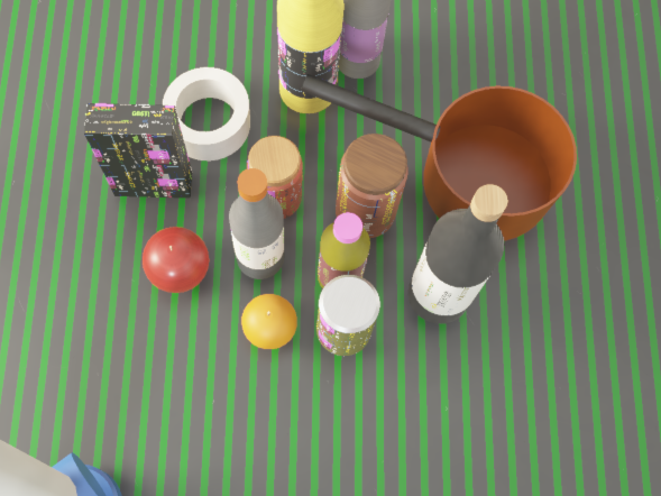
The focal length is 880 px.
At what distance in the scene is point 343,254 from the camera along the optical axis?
95.7cm

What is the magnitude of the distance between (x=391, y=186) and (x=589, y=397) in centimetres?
35.2

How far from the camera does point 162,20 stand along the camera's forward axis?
3.960 ft

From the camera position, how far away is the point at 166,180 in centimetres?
106.6

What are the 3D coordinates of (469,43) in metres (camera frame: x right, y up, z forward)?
(0.189, 0.279, 1.212)

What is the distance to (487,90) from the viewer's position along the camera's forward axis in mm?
1084

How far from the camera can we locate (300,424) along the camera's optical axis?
3.379 ft

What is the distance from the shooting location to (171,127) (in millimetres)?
955

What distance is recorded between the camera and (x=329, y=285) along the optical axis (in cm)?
96.1

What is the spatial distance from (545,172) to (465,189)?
4.24 inches

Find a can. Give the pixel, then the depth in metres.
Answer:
(347, 314), 0.951 metres

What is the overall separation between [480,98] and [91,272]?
0.530 m

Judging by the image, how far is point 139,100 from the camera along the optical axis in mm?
1164

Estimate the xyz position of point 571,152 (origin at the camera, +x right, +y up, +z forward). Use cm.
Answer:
(28.7, 11.4, 106.5)

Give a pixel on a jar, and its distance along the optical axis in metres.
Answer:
[279,171], 1.010 metres

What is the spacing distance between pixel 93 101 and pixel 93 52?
7.6 cm

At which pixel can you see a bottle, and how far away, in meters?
[257, 227], 0.940 meters
